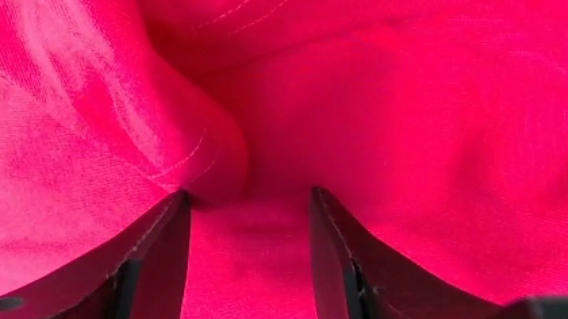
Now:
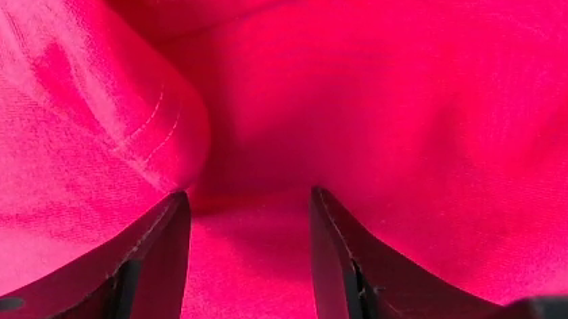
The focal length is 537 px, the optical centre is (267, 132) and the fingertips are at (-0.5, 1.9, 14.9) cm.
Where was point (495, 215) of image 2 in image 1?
[521, 250]
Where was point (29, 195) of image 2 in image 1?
[61, 224]
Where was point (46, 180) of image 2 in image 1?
[77, 210]
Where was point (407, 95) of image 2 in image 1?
[436, 131]
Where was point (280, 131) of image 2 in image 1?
[308, 165]
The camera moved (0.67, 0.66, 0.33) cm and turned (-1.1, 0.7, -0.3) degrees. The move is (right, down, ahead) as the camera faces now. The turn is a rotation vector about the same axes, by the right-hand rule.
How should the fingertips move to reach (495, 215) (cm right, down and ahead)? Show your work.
Match in image 1: (521, 250)
Lens distortion: small
Without the rotation = (521, 250) rotated by (1.1, -0.7, 0.3) degrees = (511, 240)
Shift in y = 240 - 215 = 25 px
Pixels from centre = 240 - 132 = 108 px
Depth = (focal length * move down - pixels from centre * move ahead) / shift = (537 * 0.66 - 108 * 0.33) / 25 = (354.42 - 35.64) / 25 = 318.78 / 25 = 12.8 cm
Right of the camera = (x - centre x) * depth / focal length = (495 - 267) * 12.8 / 537 = 5.4 cm
Down from the camera = (y - centre y) * depth / focal length = (215 - 132) * 12.8 / 537 = 2.0 cm
From the fingertips = (right, down, depth) - fingertips = (5.4, 2.0, 12.8) - (-0.5, 1.9, 14.9) = (5.9, 0.1, -2.1) cm
Between the fingers? no
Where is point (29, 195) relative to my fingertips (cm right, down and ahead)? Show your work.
Match in image 1: (61, 224)
Lens distortion: small
Without the rotation = (61, 224) rotated by (1.1, -0.7, 0.3) degrees = (54, 213)
Shift in x = 54 - 29 = 25 px
Pixels from centre = 54 - 267 = -213 px
Depth = (focal length * move right - pixels from centre * move ahead) / shift = (537 * 0.67 - (-213) * 0.33) / 25 = (359.79 - (-70.29)) / 25 = 430.08 / 25 = 17.2 cm
Right of the camera = (x - centre x) * depth / focal length = (29 - 267) * 17.2 / 537 = -7.6 cm
Down from the camera = (y - centre y) * depth / focal length = (195 - 132) * 17.2 / 537 = 2.0 cm
From the fingertips = (right, down, depth) - fingertips = (-7.6, 2.0, 17.2) - (-0.5, 1.9, 14.9) = (-7.1, 0.1, 2.3) cm
Between the fingers? no
